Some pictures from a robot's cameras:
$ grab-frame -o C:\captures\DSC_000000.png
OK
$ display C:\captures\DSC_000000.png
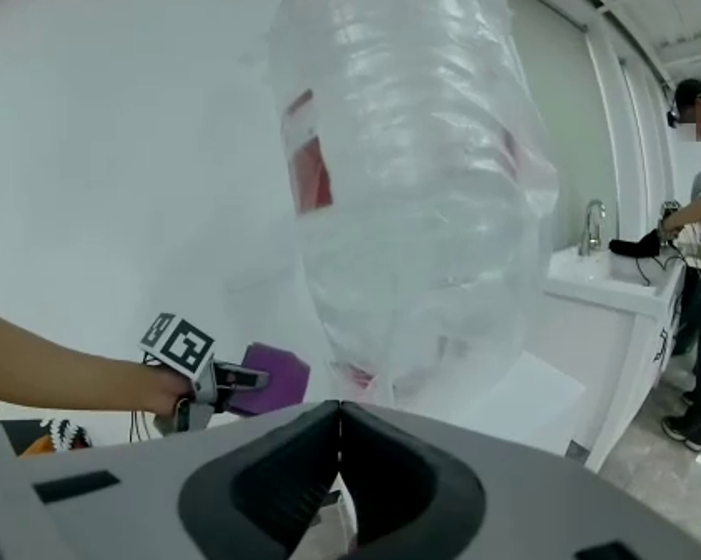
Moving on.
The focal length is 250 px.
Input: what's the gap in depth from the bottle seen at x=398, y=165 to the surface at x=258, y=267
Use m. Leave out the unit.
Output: 0.427
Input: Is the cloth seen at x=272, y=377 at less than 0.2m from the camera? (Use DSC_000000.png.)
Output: no
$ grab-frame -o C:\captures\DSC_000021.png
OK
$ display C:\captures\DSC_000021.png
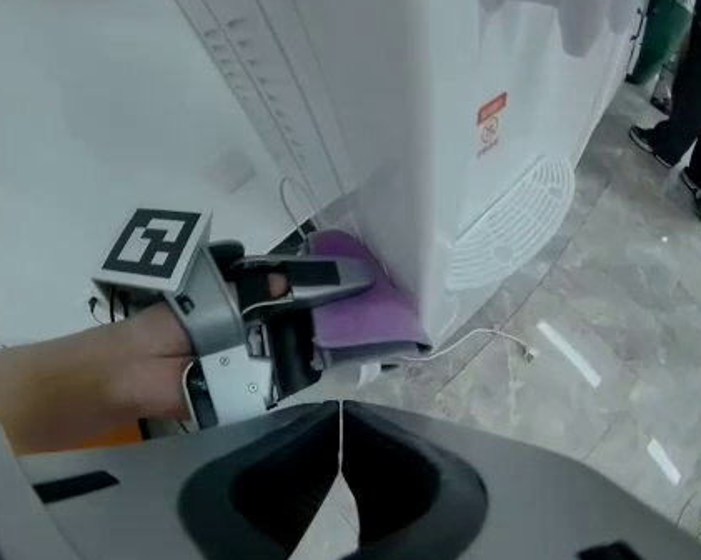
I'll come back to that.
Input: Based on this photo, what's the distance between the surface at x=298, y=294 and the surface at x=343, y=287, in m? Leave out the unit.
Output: 0.032
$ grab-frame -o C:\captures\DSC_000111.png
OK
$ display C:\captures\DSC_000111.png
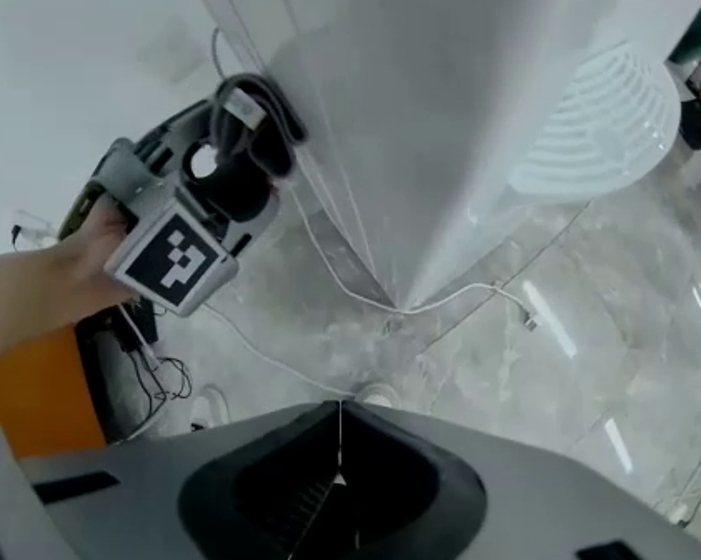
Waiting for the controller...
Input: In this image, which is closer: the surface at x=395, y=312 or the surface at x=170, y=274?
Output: surface at x=170, y=274
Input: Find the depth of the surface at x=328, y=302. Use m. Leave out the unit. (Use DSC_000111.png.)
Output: 0.534
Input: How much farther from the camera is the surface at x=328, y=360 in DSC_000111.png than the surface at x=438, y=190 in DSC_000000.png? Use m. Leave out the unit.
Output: 0.339
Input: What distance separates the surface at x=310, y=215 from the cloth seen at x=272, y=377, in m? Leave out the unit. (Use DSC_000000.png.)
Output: 0.294
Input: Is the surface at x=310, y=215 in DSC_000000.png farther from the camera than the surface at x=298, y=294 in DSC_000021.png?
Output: yes
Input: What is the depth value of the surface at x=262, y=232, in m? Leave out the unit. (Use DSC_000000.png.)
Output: 0.590
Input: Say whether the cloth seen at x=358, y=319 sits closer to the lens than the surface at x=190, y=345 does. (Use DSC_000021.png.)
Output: no
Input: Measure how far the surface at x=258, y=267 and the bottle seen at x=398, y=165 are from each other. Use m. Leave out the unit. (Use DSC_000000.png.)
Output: 0.503
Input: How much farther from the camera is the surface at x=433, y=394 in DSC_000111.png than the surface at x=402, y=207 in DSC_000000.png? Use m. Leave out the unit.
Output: 0.279
